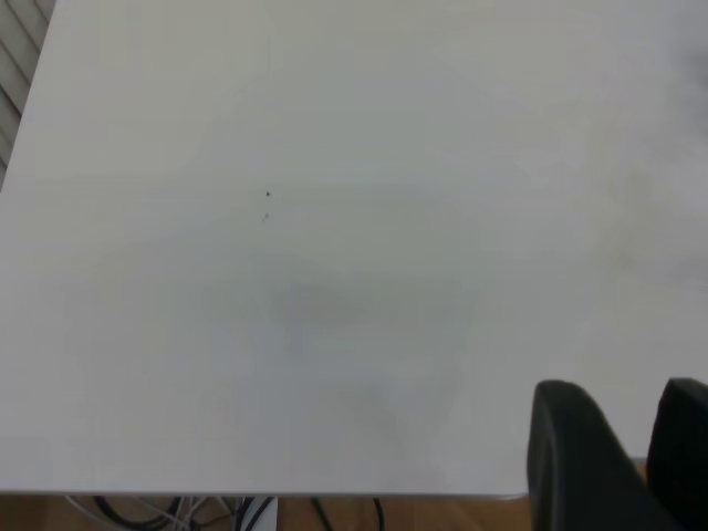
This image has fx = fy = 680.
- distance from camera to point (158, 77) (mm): 601
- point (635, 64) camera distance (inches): 24
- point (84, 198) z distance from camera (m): 0.55
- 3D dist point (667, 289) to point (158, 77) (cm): 46
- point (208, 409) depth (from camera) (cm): 48
